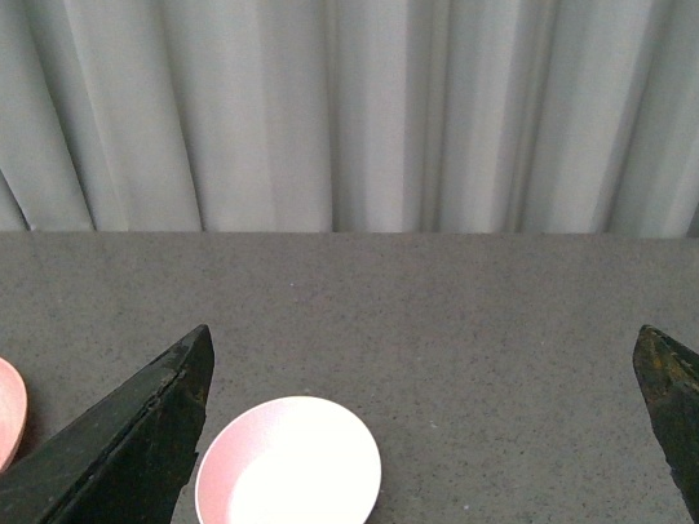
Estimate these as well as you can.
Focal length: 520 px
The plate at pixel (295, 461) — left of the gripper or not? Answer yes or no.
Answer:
yes
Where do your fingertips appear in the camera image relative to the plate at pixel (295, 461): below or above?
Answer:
The fingertips appear above the plate at pixel (295, 461) in the camera image.
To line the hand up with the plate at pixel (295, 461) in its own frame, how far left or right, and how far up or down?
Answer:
It's 6.9cm left and 29.6cm down.
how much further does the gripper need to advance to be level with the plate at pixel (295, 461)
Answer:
It's 17.9cm.
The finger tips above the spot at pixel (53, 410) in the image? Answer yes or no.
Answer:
Yes.
